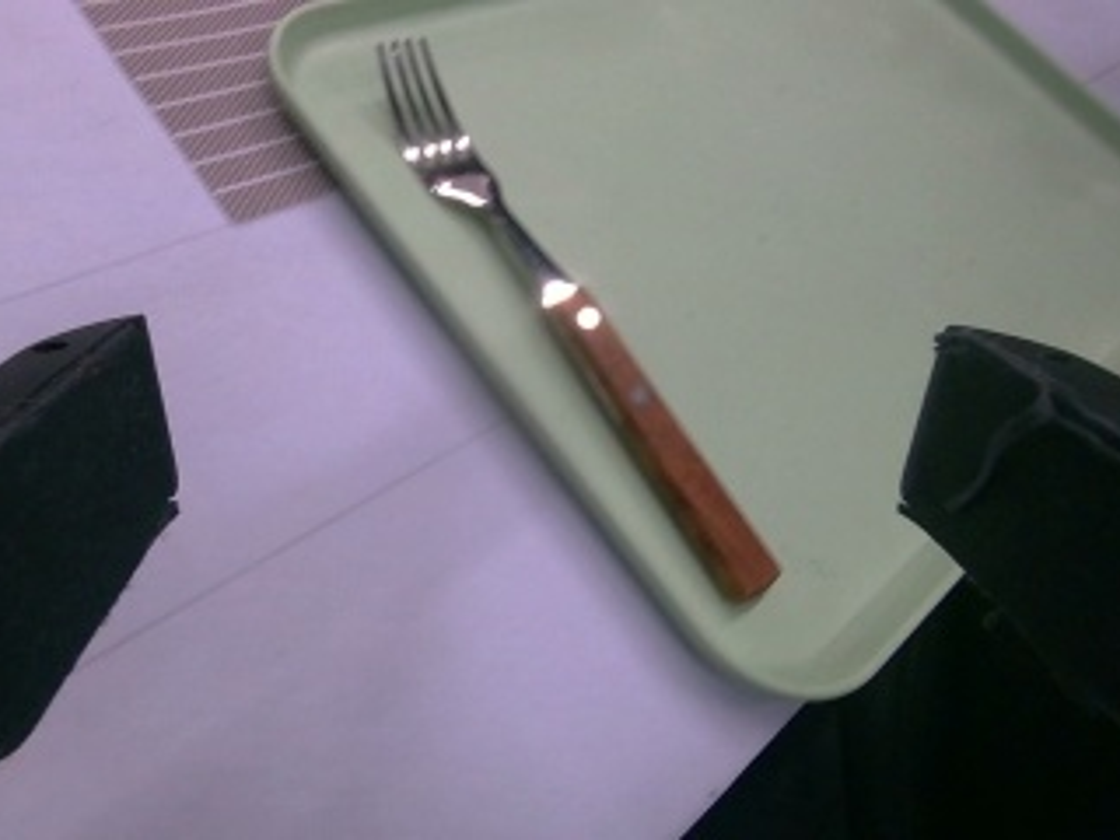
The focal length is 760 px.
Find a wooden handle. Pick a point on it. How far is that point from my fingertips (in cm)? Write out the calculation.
Where the fingertips would meet: at (520, 387), depth ≈ 10.8 cm
Wooden handle: at (736, 558), depth ≈ 20.1 cm
Ahead = object depth - fingertip depth = 20.1 - 10.8 = 9.3 cm
Right of the fingertips ≈ 6.1 cm
Down from the fingertips ≈ 4.1 cm
Distance = √(ahead² + right² + down²) = √(9.3² + 6.1² + 4.1²) = 11.9 cm
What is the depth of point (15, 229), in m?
0.20
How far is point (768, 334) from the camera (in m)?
0.25
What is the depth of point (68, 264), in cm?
20.0
